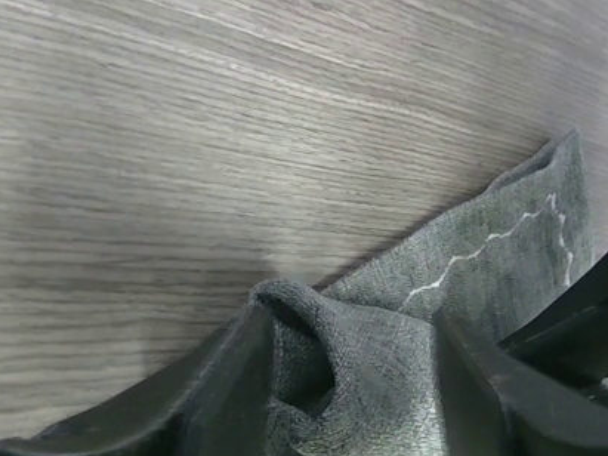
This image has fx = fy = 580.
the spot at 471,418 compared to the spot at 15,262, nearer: spot at 471,418
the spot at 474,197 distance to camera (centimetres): 22.0
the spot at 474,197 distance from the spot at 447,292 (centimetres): 3.8
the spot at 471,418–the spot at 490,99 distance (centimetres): 15.3
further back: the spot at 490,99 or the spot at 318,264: spot at 490,99
